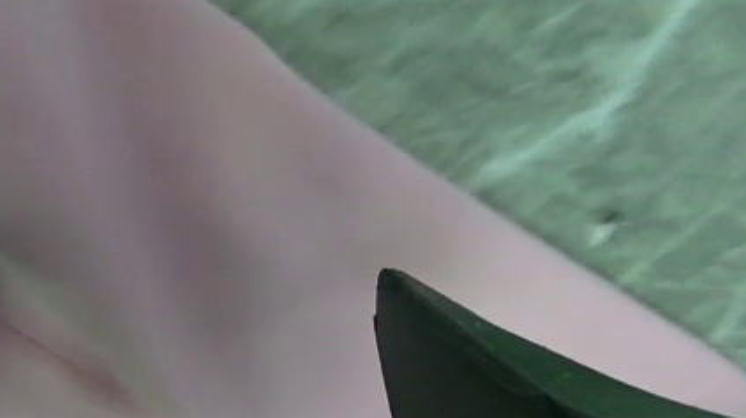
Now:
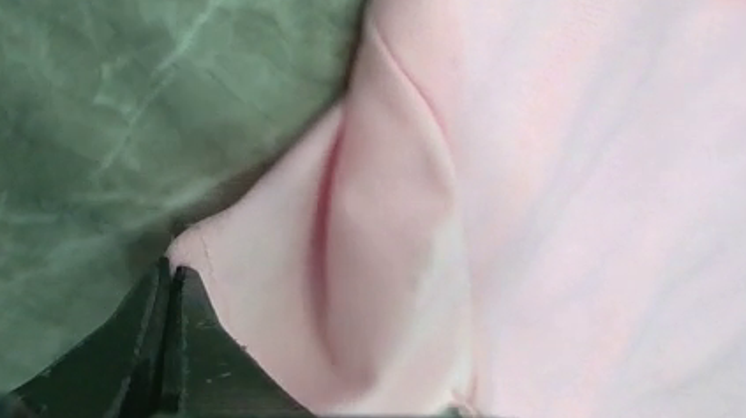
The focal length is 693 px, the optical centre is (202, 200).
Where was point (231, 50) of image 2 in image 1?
out of view
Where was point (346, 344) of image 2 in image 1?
out of view
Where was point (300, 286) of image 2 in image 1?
out of view
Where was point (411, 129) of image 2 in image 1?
out of view
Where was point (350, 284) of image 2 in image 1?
out of view
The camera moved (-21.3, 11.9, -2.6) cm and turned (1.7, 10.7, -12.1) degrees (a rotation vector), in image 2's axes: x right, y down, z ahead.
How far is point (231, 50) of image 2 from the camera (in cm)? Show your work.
In image 1: out of view, so can't triangulate
Estimated depth ≈ 15.1 cm
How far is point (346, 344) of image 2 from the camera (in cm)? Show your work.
In image 1: out of view, so can't triangulate
Estimated depth ≈ 19.3 cm
